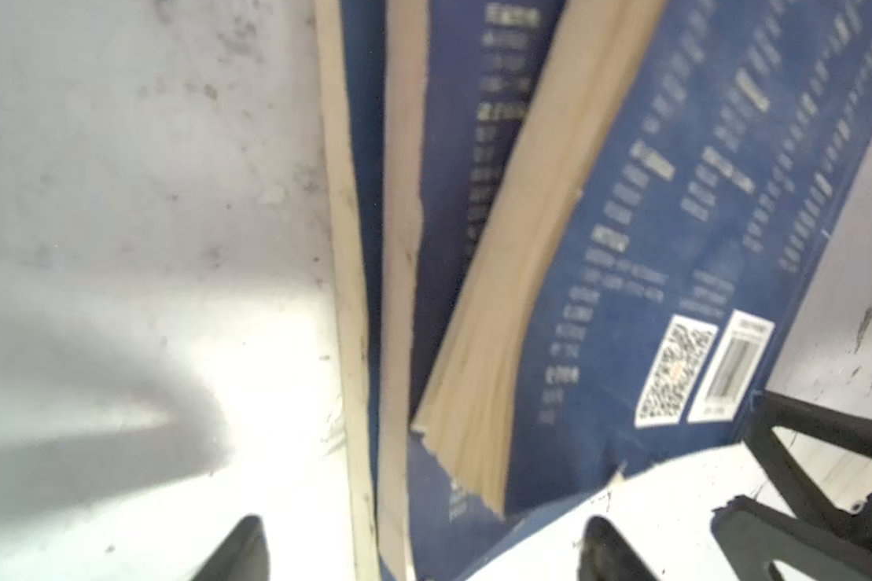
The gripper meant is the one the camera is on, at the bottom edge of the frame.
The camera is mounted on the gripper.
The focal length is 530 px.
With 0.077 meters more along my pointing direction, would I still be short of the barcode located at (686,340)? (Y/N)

N

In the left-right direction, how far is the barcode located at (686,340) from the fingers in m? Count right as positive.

+0.066

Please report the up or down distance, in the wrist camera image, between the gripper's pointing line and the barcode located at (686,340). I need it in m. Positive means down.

-0.009

